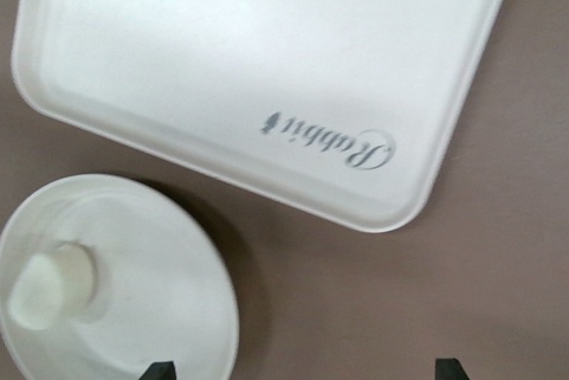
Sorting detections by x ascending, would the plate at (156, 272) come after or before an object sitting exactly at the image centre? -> before
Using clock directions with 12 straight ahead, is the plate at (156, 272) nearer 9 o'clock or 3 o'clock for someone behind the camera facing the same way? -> 9 o'clock
